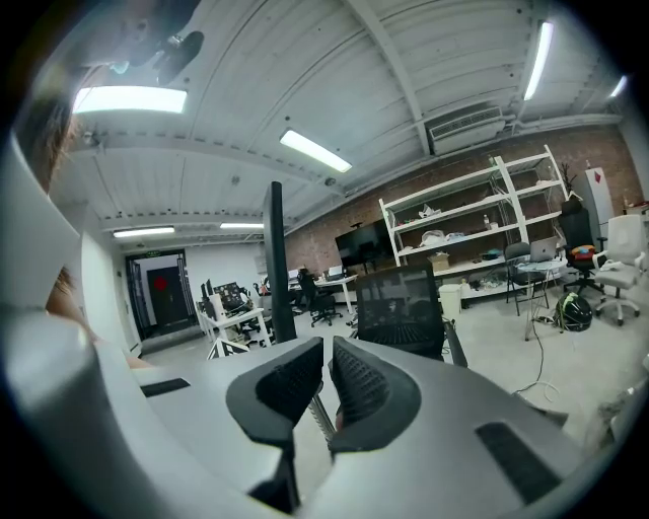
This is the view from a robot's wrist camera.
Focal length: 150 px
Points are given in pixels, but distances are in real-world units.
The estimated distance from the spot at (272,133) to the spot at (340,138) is 41 in.
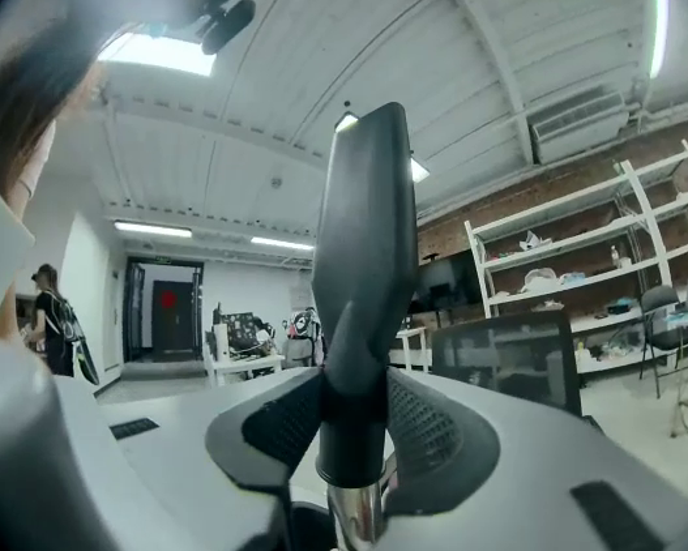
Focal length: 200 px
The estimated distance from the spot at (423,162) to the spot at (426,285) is 71 in.
